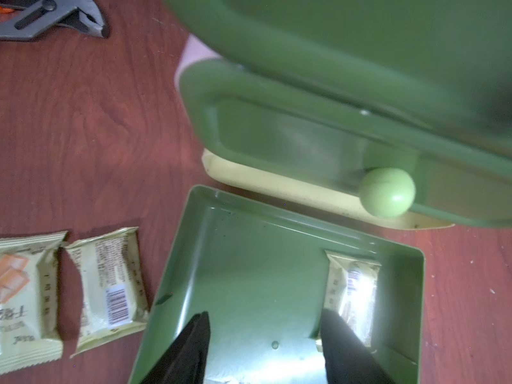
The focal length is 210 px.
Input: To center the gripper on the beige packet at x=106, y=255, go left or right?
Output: Confirmed: left.
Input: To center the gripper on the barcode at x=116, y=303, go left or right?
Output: Confirmed: left.
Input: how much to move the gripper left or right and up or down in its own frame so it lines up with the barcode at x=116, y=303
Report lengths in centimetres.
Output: Go 11.6 centimetres left and 5.6 centimetres down.
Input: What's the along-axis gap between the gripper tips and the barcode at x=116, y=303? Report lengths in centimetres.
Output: Still 4.9 centimetres.
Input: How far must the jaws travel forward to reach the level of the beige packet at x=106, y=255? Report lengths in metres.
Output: 0.069 metres along the approach axis.
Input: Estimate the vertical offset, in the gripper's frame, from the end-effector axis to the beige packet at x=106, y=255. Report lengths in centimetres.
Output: It's 2.9 centimetres down.
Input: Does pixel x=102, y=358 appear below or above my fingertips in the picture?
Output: Pixel x=102, y=358 appears below the fingertips in the picture.
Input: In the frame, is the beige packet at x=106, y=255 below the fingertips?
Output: No.
